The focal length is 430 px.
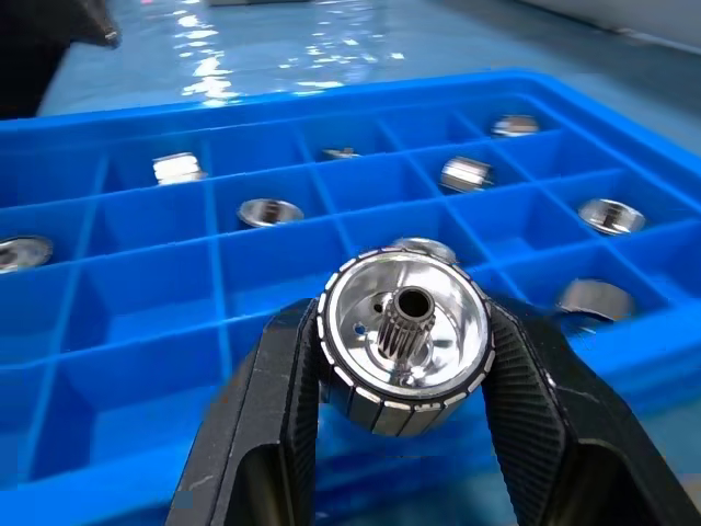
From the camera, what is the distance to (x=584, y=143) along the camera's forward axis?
25.3cm

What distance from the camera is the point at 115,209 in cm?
20.7

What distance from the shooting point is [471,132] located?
272 mm

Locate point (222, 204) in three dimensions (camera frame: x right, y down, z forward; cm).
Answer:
(-6.1, -3.1, 21.8)

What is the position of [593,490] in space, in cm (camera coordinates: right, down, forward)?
(3.6, 3.2, 6.1)

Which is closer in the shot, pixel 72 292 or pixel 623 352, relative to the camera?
pixel 623 352

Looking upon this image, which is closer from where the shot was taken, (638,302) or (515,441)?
(515,441)

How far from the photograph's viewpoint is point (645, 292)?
0.166 meters

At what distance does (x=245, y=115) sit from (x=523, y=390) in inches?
8.84

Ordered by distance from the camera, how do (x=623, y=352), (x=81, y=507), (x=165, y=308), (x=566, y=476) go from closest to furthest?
(x=566, y=476) < (x=81, y=507) < (x=623, y=352) < (x=165, y=308)

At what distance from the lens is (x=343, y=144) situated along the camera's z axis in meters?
0.271

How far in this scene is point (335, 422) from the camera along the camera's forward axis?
10.3cm

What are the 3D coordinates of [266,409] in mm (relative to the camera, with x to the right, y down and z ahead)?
(-12, 22, 66)

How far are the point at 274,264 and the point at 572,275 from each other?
0.433 ft

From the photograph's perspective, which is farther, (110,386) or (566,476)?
(110,386)

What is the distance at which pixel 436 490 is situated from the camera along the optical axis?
0.131 m

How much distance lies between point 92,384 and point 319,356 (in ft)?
0.341

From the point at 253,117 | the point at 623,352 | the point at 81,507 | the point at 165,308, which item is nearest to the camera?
the point at 81,507

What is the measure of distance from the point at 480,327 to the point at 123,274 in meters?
0.152

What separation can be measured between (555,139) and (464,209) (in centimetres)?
10.1

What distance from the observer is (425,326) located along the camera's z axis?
0.081 metres

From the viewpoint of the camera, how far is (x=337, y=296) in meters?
0.091

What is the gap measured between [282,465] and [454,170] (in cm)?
20.3
